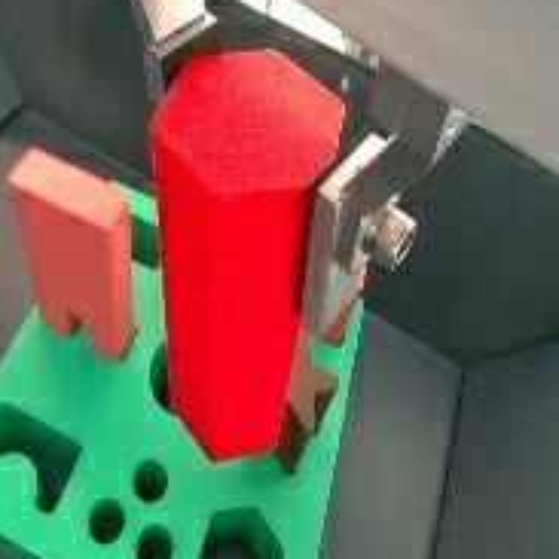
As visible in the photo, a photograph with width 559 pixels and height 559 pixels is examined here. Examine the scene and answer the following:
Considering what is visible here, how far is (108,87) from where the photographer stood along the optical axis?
463mm

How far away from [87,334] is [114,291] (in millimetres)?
66

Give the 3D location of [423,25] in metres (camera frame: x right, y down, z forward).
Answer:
(0.021, -0.028, 0.073)

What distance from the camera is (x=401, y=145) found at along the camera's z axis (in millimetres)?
109

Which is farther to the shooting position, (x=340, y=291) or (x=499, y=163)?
(x=499, y=163)

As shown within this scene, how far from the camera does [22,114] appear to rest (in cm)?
49.6

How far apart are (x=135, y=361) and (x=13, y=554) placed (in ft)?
0.391

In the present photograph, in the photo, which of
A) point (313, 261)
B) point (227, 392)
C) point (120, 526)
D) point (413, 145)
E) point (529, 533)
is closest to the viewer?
point (413, 145)

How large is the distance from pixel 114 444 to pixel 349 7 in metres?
0.269

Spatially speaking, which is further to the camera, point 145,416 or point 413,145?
point 145,416

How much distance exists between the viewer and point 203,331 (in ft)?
0.475

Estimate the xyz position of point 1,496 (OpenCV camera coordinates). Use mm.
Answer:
(-166, 97, 263)

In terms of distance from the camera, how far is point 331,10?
0.082m

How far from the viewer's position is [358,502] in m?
0.366

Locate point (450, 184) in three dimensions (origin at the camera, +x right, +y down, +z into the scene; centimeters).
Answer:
(13.3, -5.5, 39.2)

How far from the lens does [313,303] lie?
0.136 metres

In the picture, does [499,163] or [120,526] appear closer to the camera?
[120,526]

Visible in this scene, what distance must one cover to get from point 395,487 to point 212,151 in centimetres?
31.7

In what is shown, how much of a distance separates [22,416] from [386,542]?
269mm

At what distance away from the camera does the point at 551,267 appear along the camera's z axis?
1.279ft

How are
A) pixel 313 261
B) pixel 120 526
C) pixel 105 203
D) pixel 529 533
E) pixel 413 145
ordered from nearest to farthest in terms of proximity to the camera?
pixel 413 145
pixel 313 261
pixel 105 203
pixel 120 526
pixel 529 533

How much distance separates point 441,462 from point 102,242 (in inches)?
11.84

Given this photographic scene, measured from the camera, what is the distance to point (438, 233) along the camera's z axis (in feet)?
1.347
